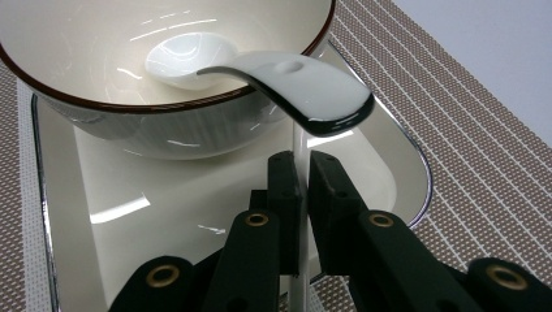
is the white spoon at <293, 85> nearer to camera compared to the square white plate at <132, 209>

Yes

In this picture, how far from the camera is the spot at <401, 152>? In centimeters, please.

Roughly 13.3 centimeters

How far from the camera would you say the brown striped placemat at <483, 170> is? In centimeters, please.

Roughly 14.5 centimeters

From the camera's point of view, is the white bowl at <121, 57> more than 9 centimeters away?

Yes

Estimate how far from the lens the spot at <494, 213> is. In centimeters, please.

Roughly 13.4 centimeters

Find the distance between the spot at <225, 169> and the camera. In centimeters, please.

Roughly 13.6 centimeters

